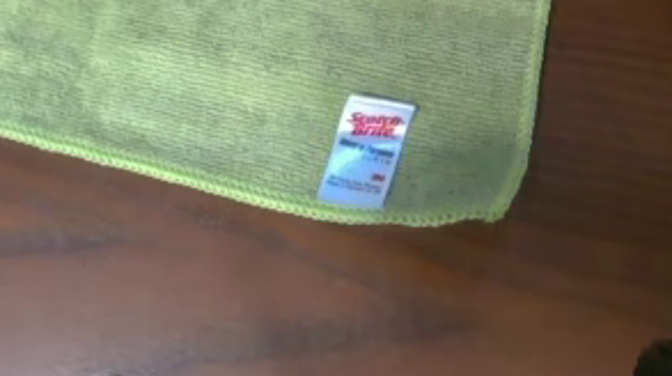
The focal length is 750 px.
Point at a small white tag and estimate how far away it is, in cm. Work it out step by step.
Position in the image: (377, 118)
Edges: (350, 204), (382, 99)
Span in pixels = sqrt((382 - 350)^2 + (204 - 99)^2) = 110 px
True span: about 3.5 cm
Distance from the camera = focal length * true span / span in pixels = 750 * 3.5 / 110 = 23.9 cm
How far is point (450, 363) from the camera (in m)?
0.221
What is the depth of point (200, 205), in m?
0.242
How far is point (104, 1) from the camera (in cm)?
26.0
